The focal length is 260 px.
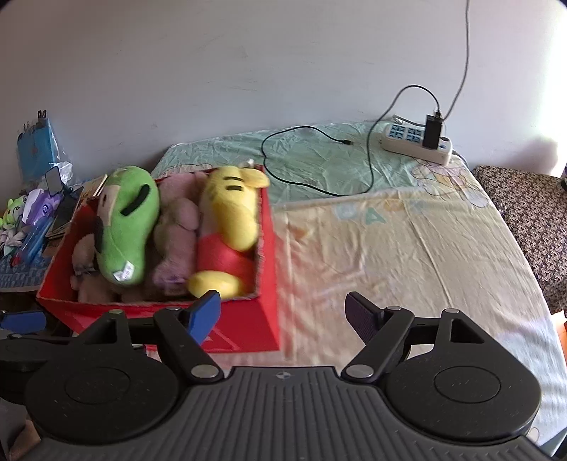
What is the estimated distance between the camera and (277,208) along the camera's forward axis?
17.59 inches

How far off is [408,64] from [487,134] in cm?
38.2

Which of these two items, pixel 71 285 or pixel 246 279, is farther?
pixel 71 285

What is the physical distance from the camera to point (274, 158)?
56.6 centimetres

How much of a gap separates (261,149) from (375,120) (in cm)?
32.3

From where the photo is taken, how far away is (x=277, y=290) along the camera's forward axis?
34.2cm

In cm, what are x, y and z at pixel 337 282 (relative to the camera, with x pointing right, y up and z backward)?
(6.9, -6.9, -33.9)

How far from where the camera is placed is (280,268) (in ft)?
1.198

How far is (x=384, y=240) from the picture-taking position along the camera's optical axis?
378mm

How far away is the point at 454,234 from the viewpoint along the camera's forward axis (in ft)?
1.200

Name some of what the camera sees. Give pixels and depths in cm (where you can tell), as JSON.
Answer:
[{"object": "red shirt", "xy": [219, 259], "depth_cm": 23.0}, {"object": "red box", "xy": [268, 255]}, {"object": "green plush", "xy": [128, 227], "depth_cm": 23.0}, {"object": "power strip", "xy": [418, 142], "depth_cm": 50.5}, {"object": "patterned seat", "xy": [532, 220]}, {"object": "pinkish-brown plush", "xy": [177, 234], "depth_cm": 24.7}]

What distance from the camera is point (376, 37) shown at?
1.580 ft

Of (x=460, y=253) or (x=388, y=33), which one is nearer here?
(x=460, y=253)

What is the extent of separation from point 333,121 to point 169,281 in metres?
0.597

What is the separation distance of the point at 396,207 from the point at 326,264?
0.166m

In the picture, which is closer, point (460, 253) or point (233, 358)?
point (233, 358)

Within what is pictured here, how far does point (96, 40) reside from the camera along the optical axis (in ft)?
1.403

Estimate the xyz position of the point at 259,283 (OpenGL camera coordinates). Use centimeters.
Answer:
(-2.0, -4.1, -20.2)
